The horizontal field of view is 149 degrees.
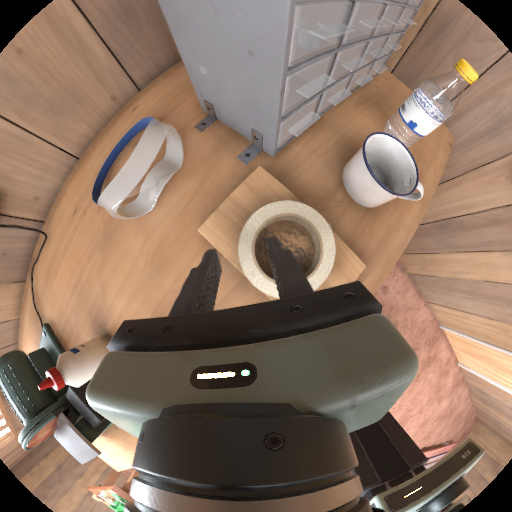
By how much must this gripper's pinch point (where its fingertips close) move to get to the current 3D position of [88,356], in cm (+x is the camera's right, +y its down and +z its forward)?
(-24.2, 15.4, 0.8)

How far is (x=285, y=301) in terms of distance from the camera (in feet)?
0.240

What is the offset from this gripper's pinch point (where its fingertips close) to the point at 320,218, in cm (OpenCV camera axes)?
(8.7, -4.2, 3.1)

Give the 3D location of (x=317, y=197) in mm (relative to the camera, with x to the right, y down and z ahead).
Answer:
(87, -82, 260)

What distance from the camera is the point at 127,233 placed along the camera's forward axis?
0.876 ft

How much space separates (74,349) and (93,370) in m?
0.044

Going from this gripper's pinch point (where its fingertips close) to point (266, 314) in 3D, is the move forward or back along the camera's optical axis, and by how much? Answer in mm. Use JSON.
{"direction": "back", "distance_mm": 117}

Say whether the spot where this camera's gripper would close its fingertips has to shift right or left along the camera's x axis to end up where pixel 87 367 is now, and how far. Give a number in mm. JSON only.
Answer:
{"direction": "left", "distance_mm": 237}

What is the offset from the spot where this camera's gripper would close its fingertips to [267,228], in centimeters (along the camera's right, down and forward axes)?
(2.6, -3.3, 5.8)

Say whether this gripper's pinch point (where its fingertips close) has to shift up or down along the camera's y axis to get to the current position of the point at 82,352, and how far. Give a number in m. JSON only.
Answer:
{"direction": "down", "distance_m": 0.147}

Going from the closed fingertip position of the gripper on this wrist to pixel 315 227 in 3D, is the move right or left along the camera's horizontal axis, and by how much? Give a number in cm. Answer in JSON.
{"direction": "right", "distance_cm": 8.0}

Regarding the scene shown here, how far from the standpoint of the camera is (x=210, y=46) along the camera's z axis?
0.110 m

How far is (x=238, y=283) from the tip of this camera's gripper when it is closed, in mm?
86

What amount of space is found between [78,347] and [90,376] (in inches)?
1.92

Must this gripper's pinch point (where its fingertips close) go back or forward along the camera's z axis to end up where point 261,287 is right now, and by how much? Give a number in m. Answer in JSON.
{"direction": "forward", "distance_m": 0.032}

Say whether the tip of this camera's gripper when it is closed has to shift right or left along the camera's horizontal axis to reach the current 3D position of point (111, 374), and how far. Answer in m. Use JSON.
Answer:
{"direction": "left", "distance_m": 0.038}

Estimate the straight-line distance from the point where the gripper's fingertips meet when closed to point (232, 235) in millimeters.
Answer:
66

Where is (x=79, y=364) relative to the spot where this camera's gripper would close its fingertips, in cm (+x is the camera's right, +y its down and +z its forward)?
(-24.1, 15.7, -1.6)

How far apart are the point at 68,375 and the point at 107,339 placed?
0.365 ft

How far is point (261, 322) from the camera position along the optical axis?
0.213 feet
